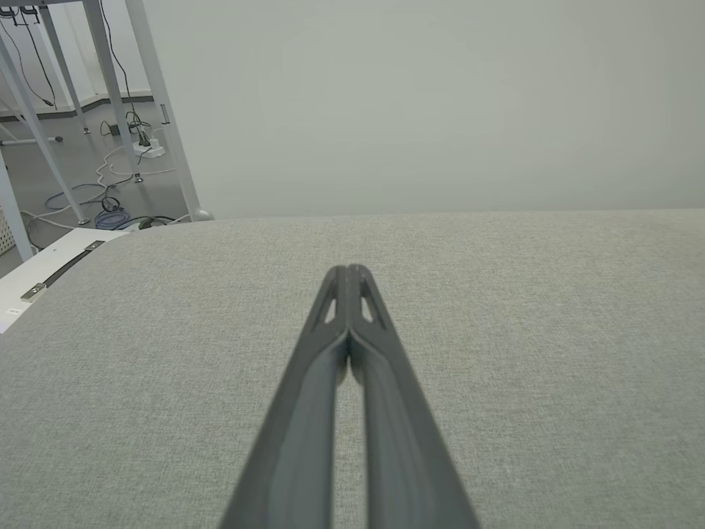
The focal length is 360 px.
> Give the depth of pixel (349, 37) relative to the camera.
Options: 52.3cm | 29.4cm
52.3cm
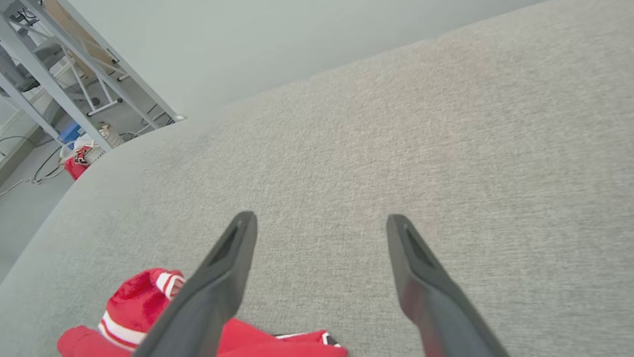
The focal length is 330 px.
> Give the depth of pixel (433, 319) relative to the camera.
Options: 14.0cm | 7.1cm
7.1cm
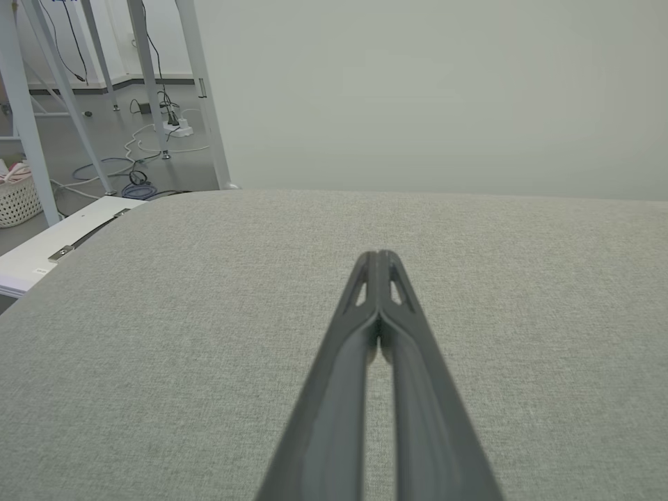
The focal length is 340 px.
> Give the depth of pixel (511, 168) relative to the camera.
Options: 62.9cm | 113.3cm
62.9cm
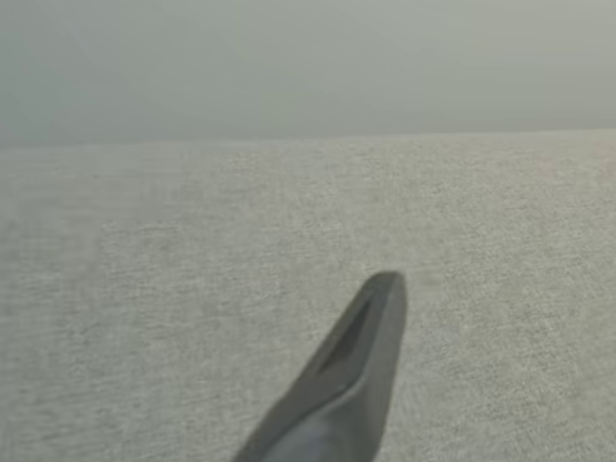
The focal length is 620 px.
> Give the depth of pixel (282, 249) relative to the camera.
Options: 27.7cm | 17.8cm | 43.2cm | 11.4cm
27.7cm
